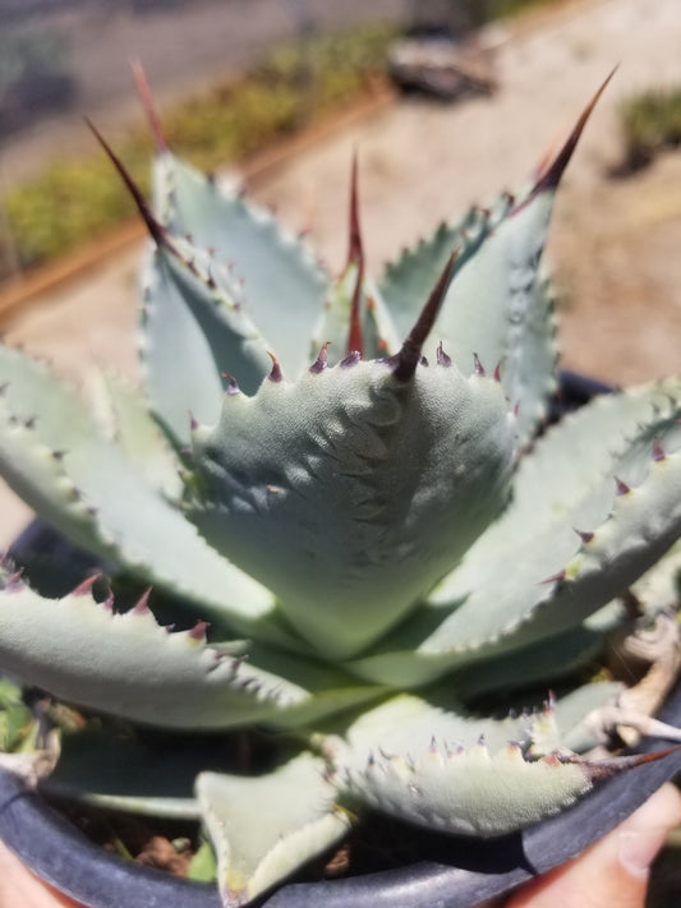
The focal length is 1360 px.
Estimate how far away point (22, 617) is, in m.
0.211
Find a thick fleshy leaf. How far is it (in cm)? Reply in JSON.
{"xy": [353, 488], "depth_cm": 21.8}
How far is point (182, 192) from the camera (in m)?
0.276
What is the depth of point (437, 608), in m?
0.267
